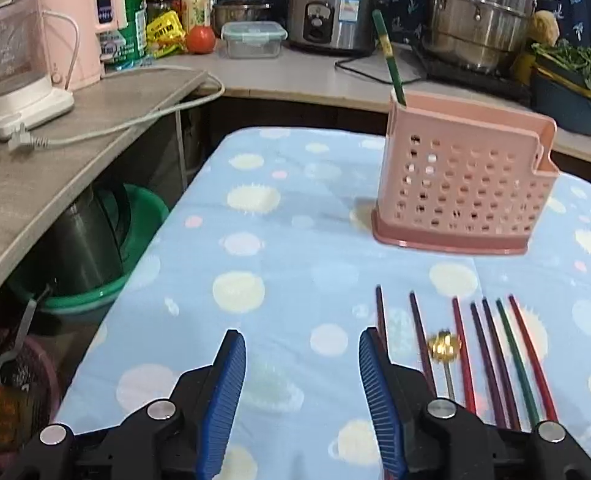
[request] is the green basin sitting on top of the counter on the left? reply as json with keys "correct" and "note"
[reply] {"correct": false, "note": "the green basin is below the counter, not on top of it"}
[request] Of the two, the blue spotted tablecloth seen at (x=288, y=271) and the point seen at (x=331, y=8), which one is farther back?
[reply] the point seen at (x=331, y=8)
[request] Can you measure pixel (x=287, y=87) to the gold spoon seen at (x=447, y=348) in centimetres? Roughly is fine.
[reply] 54 cm
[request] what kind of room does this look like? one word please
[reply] kitchen
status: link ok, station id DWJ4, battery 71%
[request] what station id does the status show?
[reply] station id is DWJ4
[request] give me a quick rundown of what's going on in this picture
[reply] a gripper with blue-lined fingers is reaching over a table with a light blue, dotted cover, where several dark and red chopsticks, a green one and a gold-headed spoon are laid out. a pink holder with holes in it stands further back with a green stick poking out. behind and to the left are counters with pots, a clear container, a tomato-like red item and some appliances.
